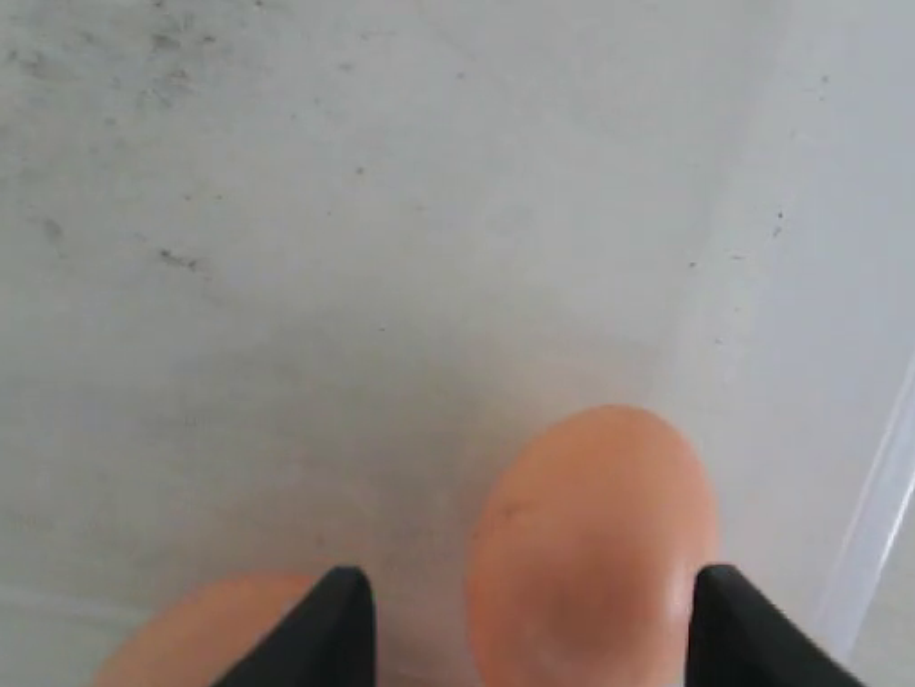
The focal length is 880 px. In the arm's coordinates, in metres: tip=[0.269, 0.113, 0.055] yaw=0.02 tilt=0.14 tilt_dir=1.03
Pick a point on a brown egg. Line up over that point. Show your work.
Brown egg: pixel (597, 531)
Where the gripper would land: (526, 576)
Error right in the picture: about 0.011 m
Error up in the picture: about 0.006 m
Picture right, in the arm's axes = (cos(yaw), sin(yaw)) = (cos(0.02), sin(0.02)) = (1.000, 0.020)
Picture up, in the arm's axes = (-sin(yaw), cos(yaw)) = (-0.020, 1.000)
Move = error right * picture right + error up * picture up = 0.011 * (1.000, 0.020) + 0.006 * (-0.020, 1.000) = (0.011, 0.006) m
Target = tip + move = (0.269, 0.113) + (0.011, 0.006) = (0.280, 0.119) m
Length of the move = sqrt(0.011^2 + 0.006^2) = 0.013 m
Lined up before the move (within 0.02 m)? 0.013 < 0.02, so yes
